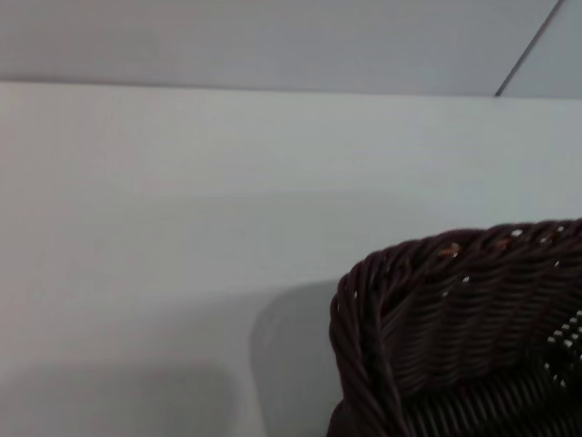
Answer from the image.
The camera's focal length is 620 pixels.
1. Let me know the depth of point (150,255). I need it in cm. A rough figure will do. Leave out the unit.
33
2. Camera-to-point (117,61) range (cm)? A rough figure will do. Leave out the unit.
38
3. How much distance lies between point (150,255) and point (268,429), point to point (cm)? A rough figure will do. Leave out the unit.
11
4. In this picture, how far from the camera is point (541,426) (cm)? A rough figure will do. Leave out the unit.
32
5. Quick check: how far is point (117,61) from point (216,19) (cm)? A rough figure will do. Leave out the unit.
7
6. How far is point (216,19) from where the picture was taken (cm)? A rough figure will do. Leave out the unit.
37
